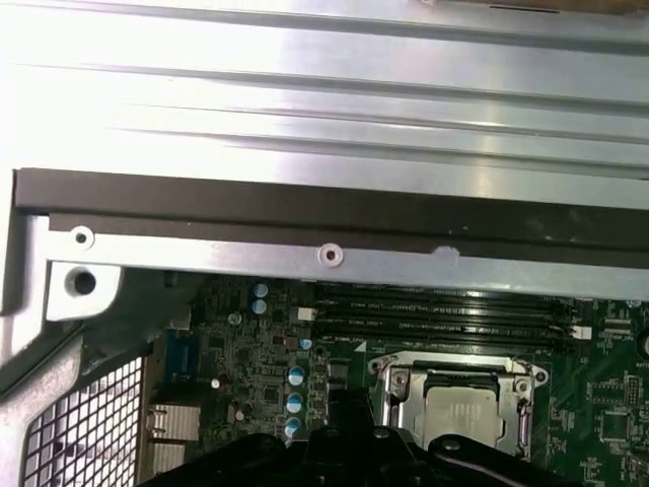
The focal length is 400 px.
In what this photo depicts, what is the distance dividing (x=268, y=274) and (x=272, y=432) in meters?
0.18

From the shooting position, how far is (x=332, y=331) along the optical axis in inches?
8.82

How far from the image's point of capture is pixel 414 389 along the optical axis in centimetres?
22.0

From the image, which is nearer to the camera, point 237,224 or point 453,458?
point 237,224

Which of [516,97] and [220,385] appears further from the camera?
[516,97]

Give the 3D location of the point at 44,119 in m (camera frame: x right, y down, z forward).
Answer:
(-0.176, -0.081, 0.251)

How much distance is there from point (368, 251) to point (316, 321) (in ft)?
0.49

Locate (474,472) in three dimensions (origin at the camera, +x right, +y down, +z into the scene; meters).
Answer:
(0.038, 0.056, 0.099)

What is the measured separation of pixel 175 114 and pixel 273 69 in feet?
0.22

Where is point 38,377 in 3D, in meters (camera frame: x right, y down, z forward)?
(-0.067, 0.031, 0.094)

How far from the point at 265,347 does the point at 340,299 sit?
50mm

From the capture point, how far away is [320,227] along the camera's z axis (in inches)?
3.13

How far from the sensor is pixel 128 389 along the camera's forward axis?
0.584 ft

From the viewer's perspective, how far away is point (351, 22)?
252mm

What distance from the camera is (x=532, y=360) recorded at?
0.748 feet

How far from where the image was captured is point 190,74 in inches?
9.92

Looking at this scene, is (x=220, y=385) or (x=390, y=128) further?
(x=390, y=128)

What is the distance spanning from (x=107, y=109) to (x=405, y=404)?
0.827 feet

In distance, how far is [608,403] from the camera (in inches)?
8.97

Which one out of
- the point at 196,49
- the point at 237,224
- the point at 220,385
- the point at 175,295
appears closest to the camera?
the point at 237,224

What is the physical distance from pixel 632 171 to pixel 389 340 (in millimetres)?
194

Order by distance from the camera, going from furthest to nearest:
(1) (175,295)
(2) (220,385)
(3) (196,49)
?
(3) (196,49), (2) (220,385), (1) (175,295)

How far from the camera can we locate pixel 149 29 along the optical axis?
25.2cm
